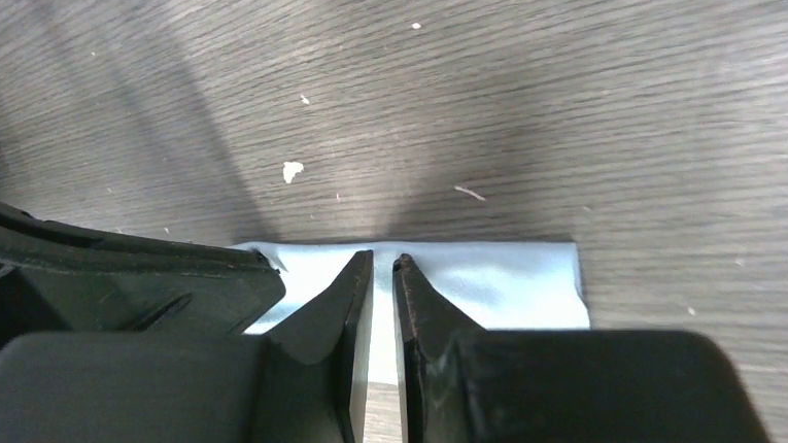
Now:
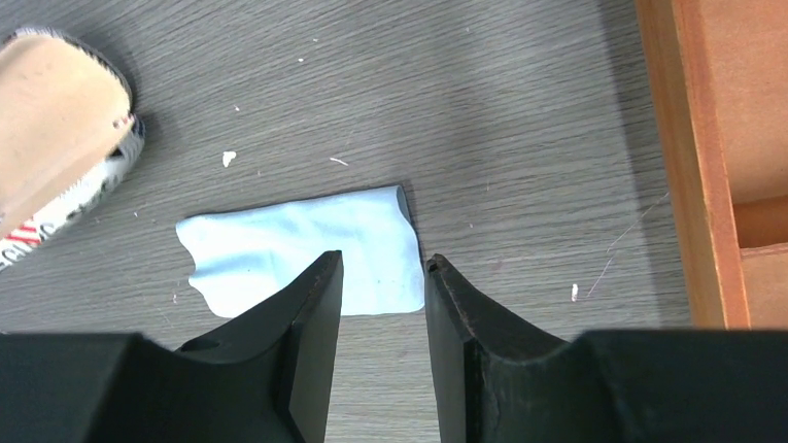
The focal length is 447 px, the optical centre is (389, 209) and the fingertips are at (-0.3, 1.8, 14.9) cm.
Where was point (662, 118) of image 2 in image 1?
out of view
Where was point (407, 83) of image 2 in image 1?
[616, 76]
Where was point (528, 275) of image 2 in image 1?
out of view
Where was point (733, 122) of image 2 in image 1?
out of view
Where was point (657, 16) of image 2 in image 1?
out of view
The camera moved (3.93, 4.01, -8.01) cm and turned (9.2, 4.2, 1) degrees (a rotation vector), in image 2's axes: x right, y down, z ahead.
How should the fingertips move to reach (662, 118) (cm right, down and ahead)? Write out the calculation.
In image 1: out of view, so can't triangulate
Estimated depth ≈ 15.7 cm
Right of the camera = (x − centre x) × depth ÷ focal length = (662 − 389) × 15.7 ÷ 447 = 9.6 cm
Down from the camera = (y − centre y) × depth ÷ focal length = (118 − 209) × 15.7 ÷ 447 = -3.2 cm
Offset = (right, down, depth) − fingertips = (9.6, -3.2, 15.7) − (-0.3, 1.8, 14.9) = (9.9, -5.0, 0.8) cm
Between the fingers? no
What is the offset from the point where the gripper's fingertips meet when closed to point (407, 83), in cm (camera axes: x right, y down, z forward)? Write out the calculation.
In image 1: (616, 76)
Lens distortion: small
Corrected for the turn = (616, 76) rotated by (-9.2, -4.2, -1) degrees = (568, 151)
Shift in x = 568 − 407 = 161 px
Pixels from centre = 568 − 389 = 179 px
Depth = (focal length × move right − pixels from centre × move ahead) ÷ shift = (447 × 3.93 − 179 × (-8.01)) ÷ 161 = (1756.71 − (-1433.79)) ÷ 161 = 3190.5 ÷ 161 = 19.8 cm
Right of the camera = (x − centre x) × depth ÷ focal length = (407 − 389) × 19.8 ÷ 447 = 0.8 cm
Down from the camera = (y − centre y) × depth ÷ focal length = (83 − 209) × 19.8 ÷ 447 = -5.6 cm
Offset = (right, down, depth) − fingertips = (0.8, -5.6, 19.8) − (-0.3, 1.8, 14.9) = (1.1, -7.4, 4.9) cm
Between the fingers? no
